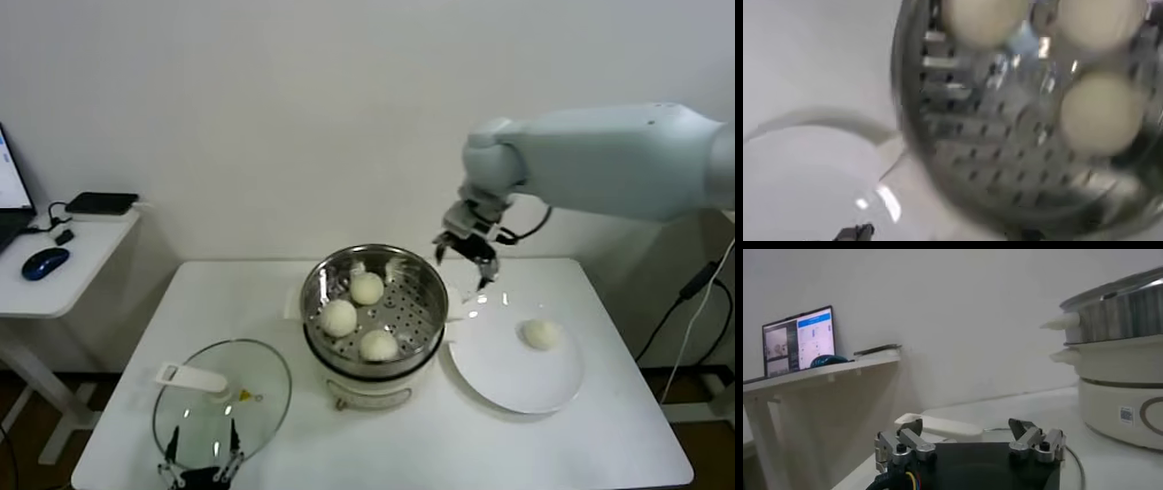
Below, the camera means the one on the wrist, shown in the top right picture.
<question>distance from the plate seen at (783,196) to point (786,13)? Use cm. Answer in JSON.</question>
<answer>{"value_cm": 23.8}</answer>
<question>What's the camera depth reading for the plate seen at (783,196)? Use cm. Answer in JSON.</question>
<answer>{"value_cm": 44.3}</answer>
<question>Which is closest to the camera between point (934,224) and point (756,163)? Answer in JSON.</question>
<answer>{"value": "point (756,163)"}</answer>
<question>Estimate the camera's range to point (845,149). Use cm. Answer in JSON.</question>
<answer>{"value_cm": 46.4}</answer>
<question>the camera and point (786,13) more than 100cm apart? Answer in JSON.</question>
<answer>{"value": false}</answer>
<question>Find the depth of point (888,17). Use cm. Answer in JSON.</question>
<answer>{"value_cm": 46.7}</answer>
